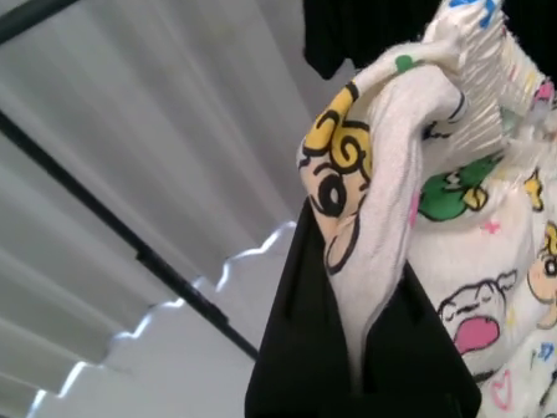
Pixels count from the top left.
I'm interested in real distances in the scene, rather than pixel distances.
(1) Distance, pixel (218, 273) to pixel (10, 278)? Tell me briefly.
Solution: The 3D distance between pixel (218, 273) and pixel (10, 278) comes to 0.69 m.
(2) Which is further off, pixel (218, 273) or pixel (10, 278)? Use a full sentence.
Solution: When pixel (218, 273) and pixel (10, 278) are compared by camera distance, the farther is pixel (218, 273).
(3) What's the camera's distance to pixel (168, 125)? Tell me briefly.
Solution: The depth of pixel (168, 125) is 1.26 m.
